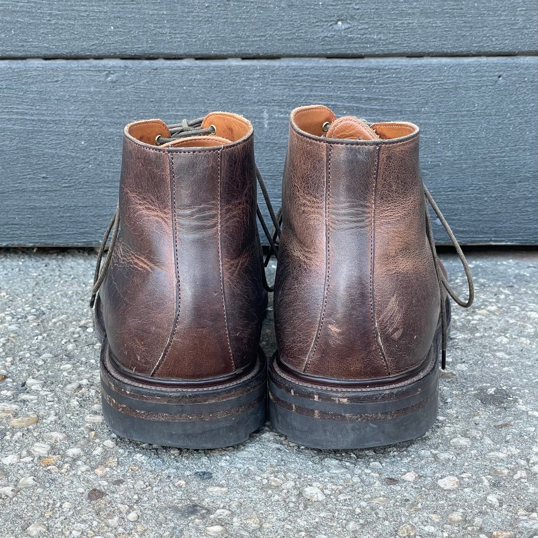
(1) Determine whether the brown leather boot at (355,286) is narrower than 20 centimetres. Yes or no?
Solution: Yes
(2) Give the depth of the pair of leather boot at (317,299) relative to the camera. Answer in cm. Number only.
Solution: 46.7
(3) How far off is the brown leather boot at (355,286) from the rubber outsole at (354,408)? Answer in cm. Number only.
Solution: 5.7
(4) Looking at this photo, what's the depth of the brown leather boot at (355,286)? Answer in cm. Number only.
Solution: 46.2
